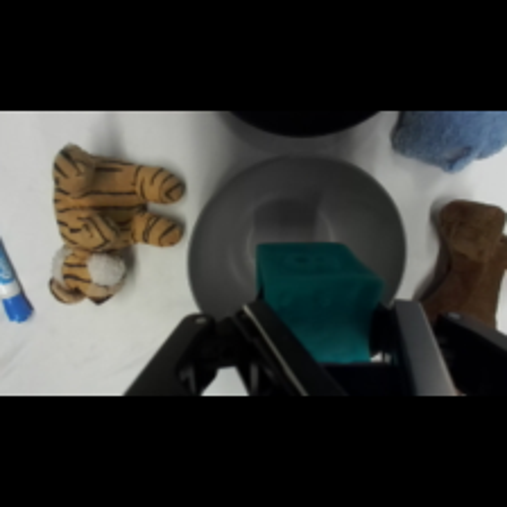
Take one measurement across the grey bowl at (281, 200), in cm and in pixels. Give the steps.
True size ≈ 16.8 cm
Edge pixels: (192, 244), (401, 224)
Size in the image = √((401 - 192)² + (244 - 224)²) = 210 px
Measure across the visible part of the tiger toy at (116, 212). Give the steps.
True size ≈ 11.1 cm
Edge pixels: (115, 294), (118, 162)
Size in the image = √((118 - 115)² + (294 - 162)²) = 132 px
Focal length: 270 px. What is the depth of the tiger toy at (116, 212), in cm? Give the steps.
Distance from the camera = focal length · true size / size in the image = 270 · 11.1 / 132 = 22.7 cm
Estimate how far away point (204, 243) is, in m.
0.23
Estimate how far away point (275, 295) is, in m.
0.12
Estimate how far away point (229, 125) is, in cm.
24.1
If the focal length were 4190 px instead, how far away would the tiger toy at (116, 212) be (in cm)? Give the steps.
Distance from the camera = focal length · true size / size in the image = 4190 · 11.1 / 132 = 352.3 cm
